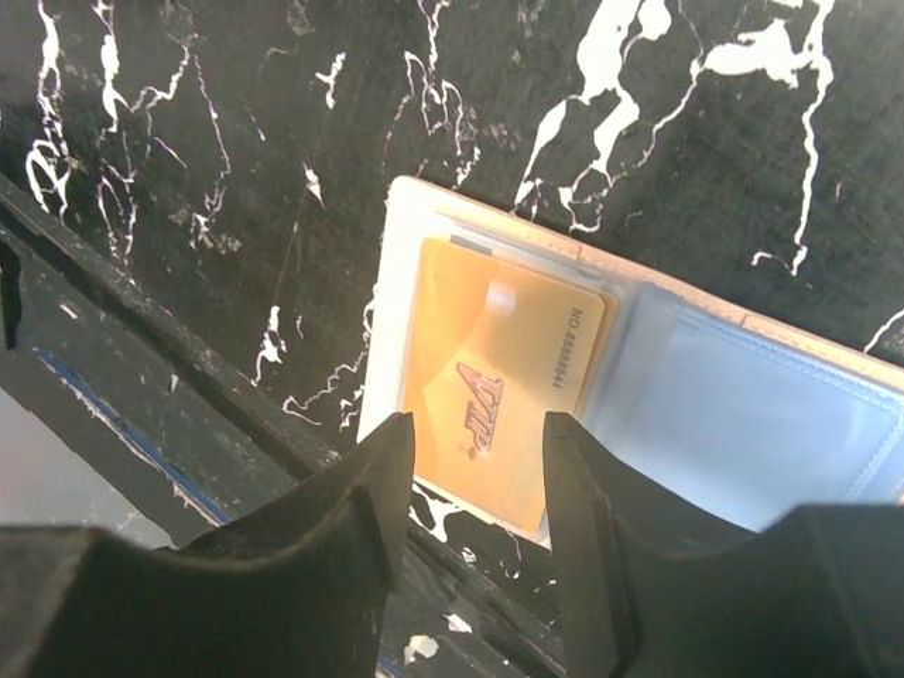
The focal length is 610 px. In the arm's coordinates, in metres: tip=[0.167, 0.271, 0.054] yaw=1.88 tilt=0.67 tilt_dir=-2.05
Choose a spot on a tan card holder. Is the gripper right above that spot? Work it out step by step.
Tan card holder: pixel (747, 424)
Going straight down, the gripper lands at: (512, 367)
Gap right in the picture ≈ 0.064 m
Gap up in the picture ≈ -0.003 m
Picture right, in the arm's axes = (cos(yaw), sin(yaw)) = (cos(1.88), sin(1.88)) = (-0.304, 0.953)
Picture up, in the arm's axes = (-sin(yaw), cos(yaw)) = (-0.953, -0.304)
Move = gap right · picture right + gap up · picture up = 0.064 · (-0.304, 0.953) + (-0.003) · (-0.953, -0.304) = (-0.017, 0.062) m
Target = tip + move = (0.167, 0.271) + (-0.017, 0.062) = (0.150, 0.333) m
Distance to move = √((-0.017)² + 0.062²) = 0.064 m
Lined up (within 0.02 m)? 0.064 ≥ 0.02, so no
